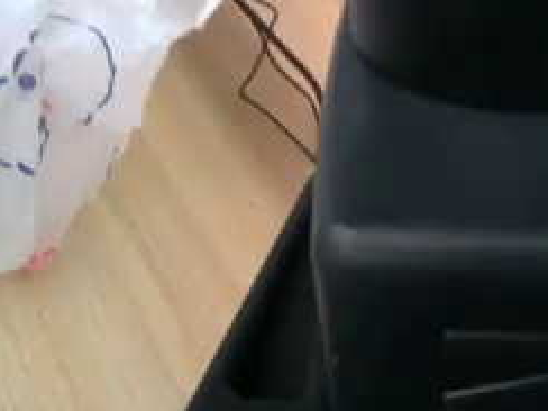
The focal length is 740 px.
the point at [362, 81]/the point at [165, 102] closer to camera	The point at [362, 81].
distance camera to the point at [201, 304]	32.0 cm.
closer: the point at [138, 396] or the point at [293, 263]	The point at [293, 263].
